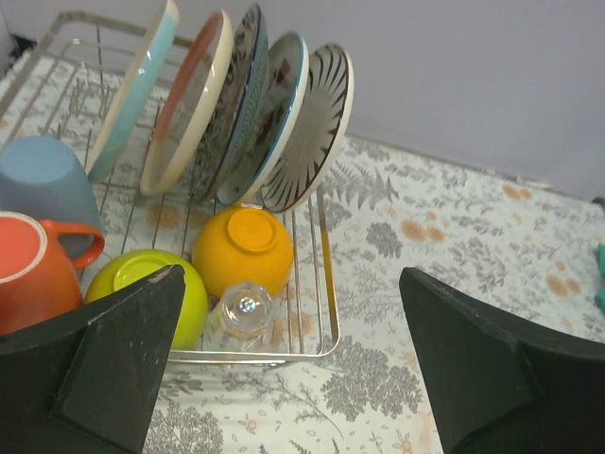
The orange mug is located 19.8 centimetres from the end effector's fingertips.
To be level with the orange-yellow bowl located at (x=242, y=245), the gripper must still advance 13.3 centimetres.
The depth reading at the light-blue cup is 27.6 centimetres.
